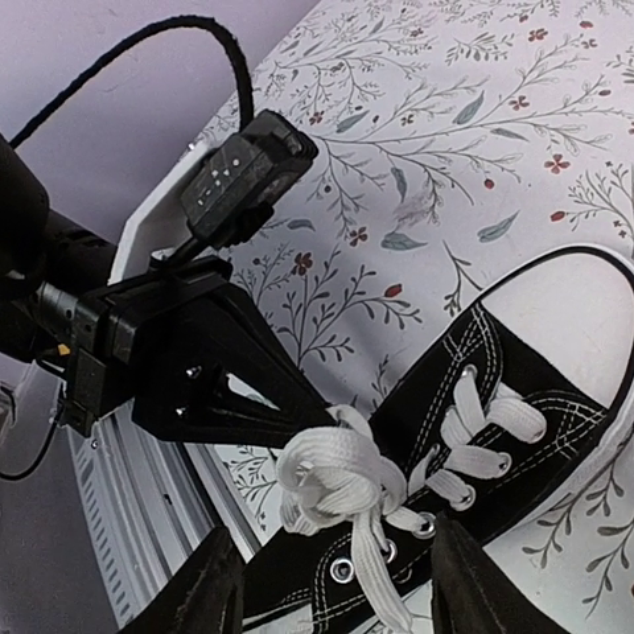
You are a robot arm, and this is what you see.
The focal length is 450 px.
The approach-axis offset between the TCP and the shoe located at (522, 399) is 56 millimeters.
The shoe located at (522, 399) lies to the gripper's right.
